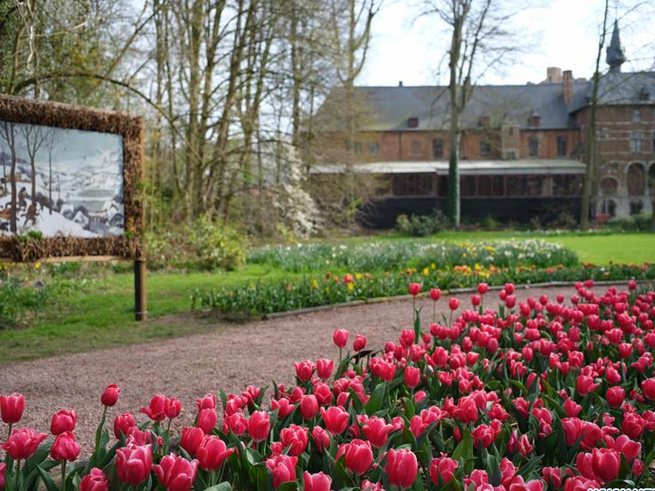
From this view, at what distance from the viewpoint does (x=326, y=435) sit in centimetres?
227

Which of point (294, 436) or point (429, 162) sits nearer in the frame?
point (294, 436)

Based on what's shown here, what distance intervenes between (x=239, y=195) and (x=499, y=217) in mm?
23082

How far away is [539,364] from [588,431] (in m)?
1.70

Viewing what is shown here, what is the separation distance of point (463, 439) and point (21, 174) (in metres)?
6.39

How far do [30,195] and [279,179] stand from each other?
1021 cm

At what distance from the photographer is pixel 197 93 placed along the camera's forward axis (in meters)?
15.4

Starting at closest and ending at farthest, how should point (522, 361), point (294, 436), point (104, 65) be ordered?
point (294, 436) → point (522, 361) → point (104, 65)

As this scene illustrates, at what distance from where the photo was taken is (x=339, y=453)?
2.08 metres

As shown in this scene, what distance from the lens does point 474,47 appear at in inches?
1164

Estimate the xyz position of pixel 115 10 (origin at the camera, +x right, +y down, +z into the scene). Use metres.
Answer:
(-4.32, -4.80, 13.47)

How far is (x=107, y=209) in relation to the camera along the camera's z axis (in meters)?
7.97

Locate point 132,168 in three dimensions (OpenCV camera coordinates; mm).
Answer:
(-2427, -964, 8210)

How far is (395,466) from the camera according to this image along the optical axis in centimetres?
177

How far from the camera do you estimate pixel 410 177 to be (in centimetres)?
3879

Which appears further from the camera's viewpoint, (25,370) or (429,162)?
(429,162)

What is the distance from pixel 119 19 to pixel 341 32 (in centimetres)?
874

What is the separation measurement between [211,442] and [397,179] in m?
37.1

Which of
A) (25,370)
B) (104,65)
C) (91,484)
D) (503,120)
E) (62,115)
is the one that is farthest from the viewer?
(503,120)

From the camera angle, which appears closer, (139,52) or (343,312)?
(343,312)

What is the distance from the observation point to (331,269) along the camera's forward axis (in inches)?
543

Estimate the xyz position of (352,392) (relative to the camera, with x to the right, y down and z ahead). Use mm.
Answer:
(110, 651, 2889)

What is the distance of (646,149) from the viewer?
129 feet
